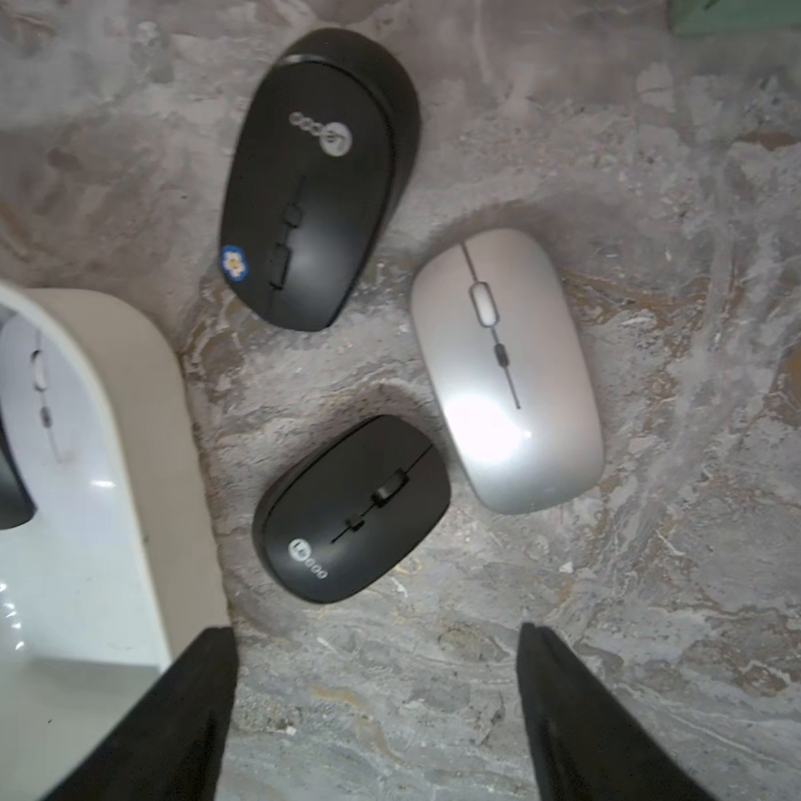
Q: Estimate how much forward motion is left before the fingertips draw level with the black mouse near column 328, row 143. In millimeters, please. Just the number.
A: 104
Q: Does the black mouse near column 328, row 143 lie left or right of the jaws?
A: left
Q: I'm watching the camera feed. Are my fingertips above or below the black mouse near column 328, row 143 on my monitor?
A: below
